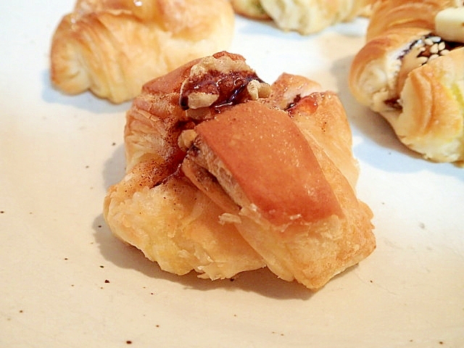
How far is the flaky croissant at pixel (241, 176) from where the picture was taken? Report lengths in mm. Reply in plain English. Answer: The flaky croissant at pixel (241, 176) has a depth from the camera of 204 mm.
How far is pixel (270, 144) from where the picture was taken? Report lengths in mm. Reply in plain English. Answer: Pixel (270, 144) has a depth from the camera of 209 mm.
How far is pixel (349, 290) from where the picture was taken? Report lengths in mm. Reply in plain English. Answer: Pixel (349, 290) has a depth from the camera of 221 mm.
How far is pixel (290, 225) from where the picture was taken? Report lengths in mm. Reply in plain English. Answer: Pixel (290, 225) has a depth from the camera of 204 mm.
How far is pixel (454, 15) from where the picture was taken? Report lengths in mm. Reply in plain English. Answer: Pixel (454, 15) has a depth from the camera of 277 mm.
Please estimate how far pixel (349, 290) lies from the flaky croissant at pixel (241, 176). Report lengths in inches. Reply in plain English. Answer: The direct distance between pixel (349, 290) and the flaky croissant at pixel (241, 176) works out to 1.8 in.
